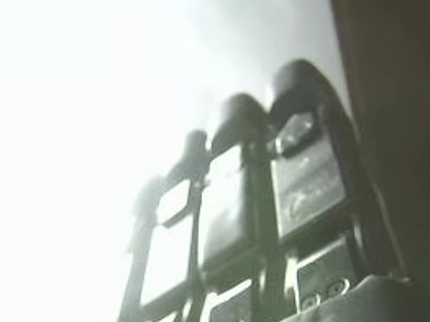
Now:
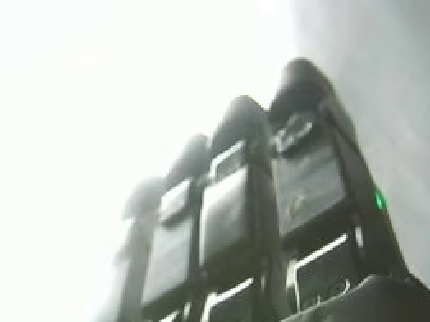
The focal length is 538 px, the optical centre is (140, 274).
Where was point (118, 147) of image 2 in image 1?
[1, 159]
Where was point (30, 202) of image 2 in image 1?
out of view
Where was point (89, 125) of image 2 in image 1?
out of view
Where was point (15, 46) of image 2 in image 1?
out of view
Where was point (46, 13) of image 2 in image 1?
out of view
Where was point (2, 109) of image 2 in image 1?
out of view
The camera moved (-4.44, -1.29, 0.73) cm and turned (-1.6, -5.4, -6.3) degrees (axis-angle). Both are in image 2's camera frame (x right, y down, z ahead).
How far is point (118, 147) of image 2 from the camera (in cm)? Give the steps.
Match in image 1: (1, 159)
Lens distortion: small
Without the rotation = (1, 159) rotated by (1.6, 5.4, 6.3) degrees = (67, 134)
Disparity in x = 67 - 118 = -51 px
Pixels from centre = 67 - 140 = -73 px
Depth = (focal length * move right - pixels from centre * move ahead) / disparity = (538 * (-4.44) - (-73) * 0.73) / (-51) = (-2388.72 - (-53.29)) / (-51) = -2335.43 / (-51) = 45.8 cm
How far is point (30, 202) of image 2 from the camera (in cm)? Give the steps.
Match in image 1: out of view, so can't triangulate
Depth: about 56.5 cm
